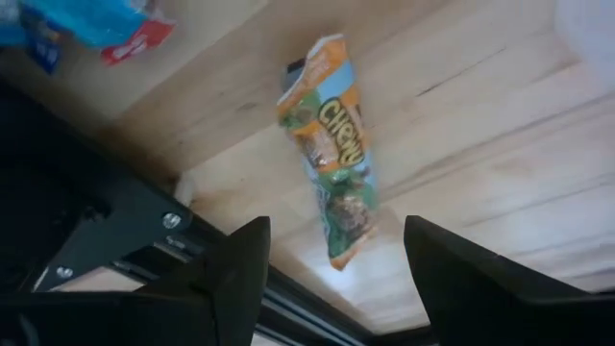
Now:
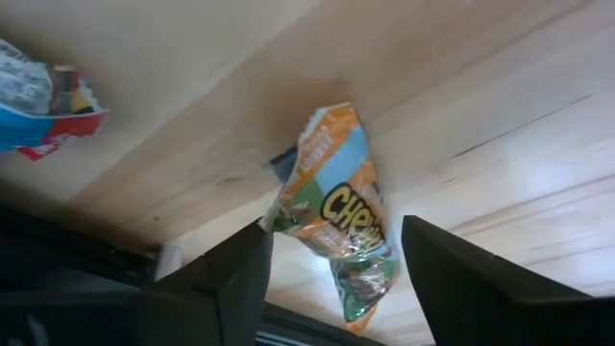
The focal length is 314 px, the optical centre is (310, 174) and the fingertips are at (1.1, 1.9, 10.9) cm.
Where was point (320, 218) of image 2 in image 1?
[317, 121]
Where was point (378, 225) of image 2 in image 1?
[359, 141]
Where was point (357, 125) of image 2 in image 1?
[347, 59]
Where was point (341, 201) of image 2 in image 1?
[333, 111]
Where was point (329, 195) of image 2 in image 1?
[324, 104]
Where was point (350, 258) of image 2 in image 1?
[335, 173]
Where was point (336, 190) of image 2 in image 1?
[330, 101]
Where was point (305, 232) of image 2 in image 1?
[305, 130]
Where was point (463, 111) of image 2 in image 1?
[424, 53]
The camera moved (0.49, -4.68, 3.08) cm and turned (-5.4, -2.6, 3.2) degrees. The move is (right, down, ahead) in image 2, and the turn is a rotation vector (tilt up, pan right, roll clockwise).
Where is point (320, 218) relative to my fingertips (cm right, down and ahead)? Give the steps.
Same point in image 1: (317, 121)
Lens distortion: small
Without the rotation = (317, 121) rotated by (5.4, 2.6, -3.2) degrees = (328, 89)
Shift in y = 89 − 218 = -129 px
Pixels from centre = 89 − 174 = -85 px
Depth = (focal length × move down − pixels from centre × move ahead) / shift = (314 × (-4.68) − (-85) × 3.08) / (-129) = (-1469.52 − (-261.8)) / (-129) = -1207.72 / (-129) = 9.4 cm
Right of the camera = (x − centre x) × depth / focal length = (320 − 310) × 9.4 / 314 = 0.3 cm
Down from the camera = (y − centre y) × depth / focal length = (218 − 174) × 9.4 / 314 = 1.3 cm
From the fingertips = (right, down, depth) − fingertips = (0.3, 1.3, 9.4) − (1.1, 1.9, 10.9) = (-0.8, -0.6, -1.5) cm
Between the fingers? maybe
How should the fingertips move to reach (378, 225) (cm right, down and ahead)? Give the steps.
Same point in image 1: (359, 141)
Lens distortion: small
Without the rotation = (359, 141) rotated by (5.4, 2.6, -3.2) degrees = (372, 107)
Shift in y = 107 − 225 = -118 px
Pixels from centre = 107 − 174 = -67 px
Depth = (focal length × move down − pixels from centre × move ahead) / shift = (314 × (-4.68) − (-67) × 3.08) / (-118) = (-1469.52 − (-206.36)) / (-118) = -1263.16 / (-118) = 10.7 cm
Right of the camera = (x − centre x) × depth / focal length = (378 − 310) × 10.7 / 314 = 2.3 cm
Down from the camera = (y − centre y) × depth / focal length = (225 − 174) × 10.7 / 314 = 1.7 cm
From the fingertips = (right, down, depth) − fingertips = (2.3, 1.7, 10.7) − (1.1, 1.9, 10.9) = (1.2, -0.2, -0.2) cm
Between the fingers? yes
